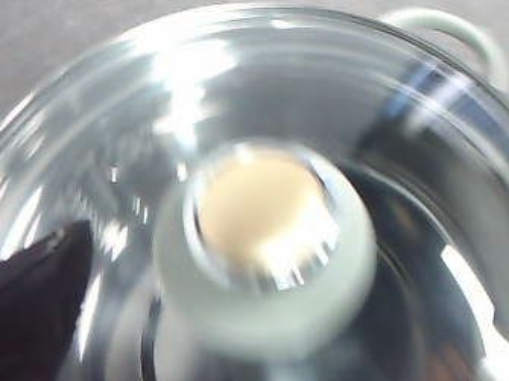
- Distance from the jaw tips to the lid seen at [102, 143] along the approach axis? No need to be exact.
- 14 cm
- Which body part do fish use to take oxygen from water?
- Fish use their gills to take oxygen from water.
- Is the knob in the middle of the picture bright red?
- No, the knob is a pale green with a tan top.
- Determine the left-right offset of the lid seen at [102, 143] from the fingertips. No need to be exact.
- left by 9 cm
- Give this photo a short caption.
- Close-up of a shiny glass lid with a pale green knob
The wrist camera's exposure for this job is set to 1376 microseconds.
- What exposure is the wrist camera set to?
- 1376 microseconds
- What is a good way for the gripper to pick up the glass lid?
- Grip the raised knob in the middle firmly and lift straight up so the glass doesn't knock against anything.
